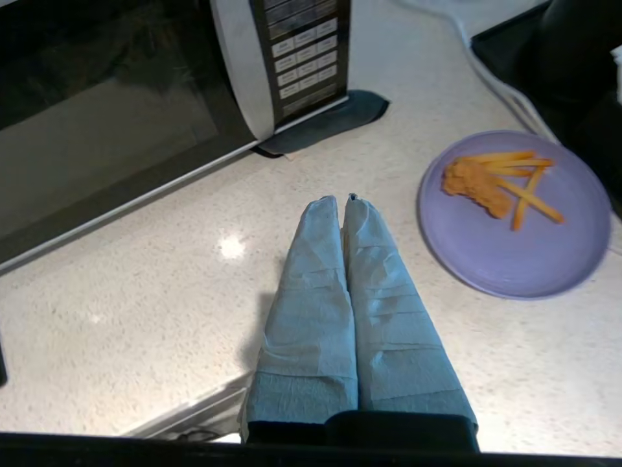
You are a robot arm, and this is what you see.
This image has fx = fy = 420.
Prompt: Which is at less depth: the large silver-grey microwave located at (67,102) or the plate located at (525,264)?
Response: The large silver-grey microwave.

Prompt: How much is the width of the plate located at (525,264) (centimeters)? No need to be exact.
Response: 21cm.

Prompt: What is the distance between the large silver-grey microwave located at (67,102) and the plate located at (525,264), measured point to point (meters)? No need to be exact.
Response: 0.47m.

